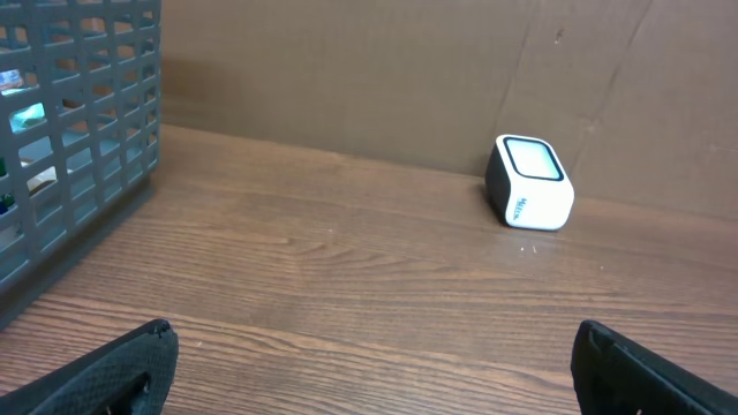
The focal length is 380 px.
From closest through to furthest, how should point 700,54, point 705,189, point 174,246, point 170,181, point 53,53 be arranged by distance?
point 53,53
point 174,246
point 170,181
point 700,54
point 705,189

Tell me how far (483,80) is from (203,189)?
42.8 cm

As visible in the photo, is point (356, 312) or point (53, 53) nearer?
point (53, 53)

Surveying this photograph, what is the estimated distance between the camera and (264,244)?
38.9 cm

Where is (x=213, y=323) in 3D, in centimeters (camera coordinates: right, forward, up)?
(-12.4, 29.5, -9.1)

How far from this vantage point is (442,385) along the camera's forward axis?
0.280 m

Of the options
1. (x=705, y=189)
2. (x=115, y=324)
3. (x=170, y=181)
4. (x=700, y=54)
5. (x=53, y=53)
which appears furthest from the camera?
(x=705, y=189)

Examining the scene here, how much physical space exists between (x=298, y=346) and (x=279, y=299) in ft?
0.176

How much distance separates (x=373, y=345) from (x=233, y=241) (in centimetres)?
18.3

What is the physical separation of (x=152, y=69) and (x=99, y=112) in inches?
3.83

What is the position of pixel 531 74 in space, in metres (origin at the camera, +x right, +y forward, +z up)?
(0.240, 0.555, 0.200)

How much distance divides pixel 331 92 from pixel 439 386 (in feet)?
1.518

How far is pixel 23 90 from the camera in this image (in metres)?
0.221

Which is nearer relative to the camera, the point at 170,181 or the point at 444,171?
the point at 170,181

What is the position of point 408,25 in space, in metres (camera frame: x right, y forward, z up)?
(0.056, 0.539, 0.264)

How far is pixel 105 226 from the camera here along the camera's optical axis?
1.175 ft

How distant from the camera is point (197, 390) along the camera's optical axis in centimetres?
24.7

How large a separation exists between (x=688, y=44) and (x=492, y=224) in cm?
37.6

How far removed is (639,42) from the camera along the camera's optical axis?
1.712ft

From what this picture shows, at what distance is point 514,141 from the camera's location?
1.757ft

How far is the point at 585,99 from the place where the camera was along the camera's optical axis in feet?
1.853

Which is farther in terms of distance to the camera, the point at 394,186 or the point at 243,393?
the point at 394,186

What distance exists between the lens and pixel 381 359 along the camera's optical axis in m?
0.291
